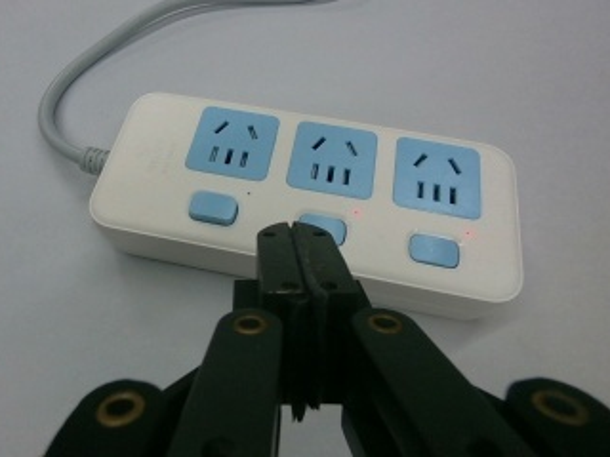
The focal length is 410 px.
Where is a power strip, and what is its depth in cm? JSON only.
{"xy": [222, 168], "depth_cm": 16.7}
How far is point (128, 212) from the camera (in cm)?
16.0
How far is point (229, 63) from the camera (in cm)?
23.5
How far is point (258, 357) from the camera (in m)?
0.065
